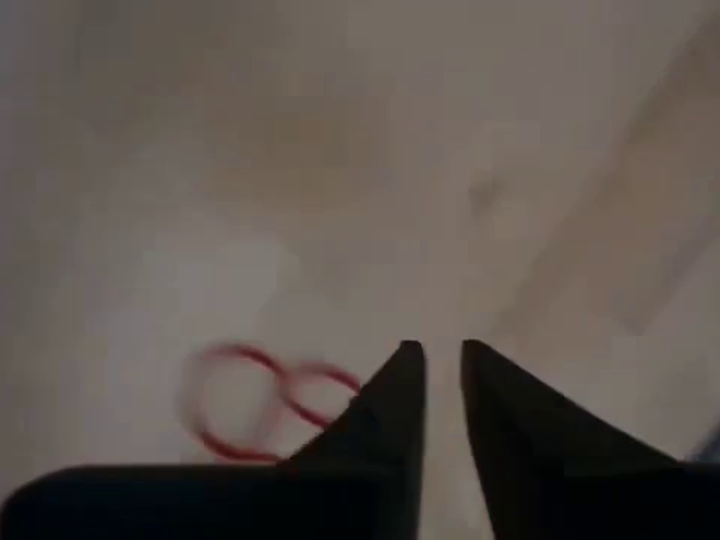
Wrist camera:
Is the point at <683, 204> or the point at <645, 69> the nearer one? Answer in a sentence.
The point at <645, 69> is nearer the lens.
Give the depth of the point at <186, 308> relative to the camera. Answer in a sentence.
Its depth is about 167 mm.
Distance of the point at <380, 203> from the lens? Tell me briefly.
About 169 mm from the camera.
Now find how far the point at <368, 233> is from the point at <186, 308>. Answer in a sentence.
It comes to 66 mm.
In the actual world, the point at <488, 51> is how far from the point at <683, 204>? Tell me briefly.
Close to 120 mm.
What's the camera depth reading for the point at <368, 233>? Answer in a sentence.
The point at <368, 233> sits about 172 mm away.
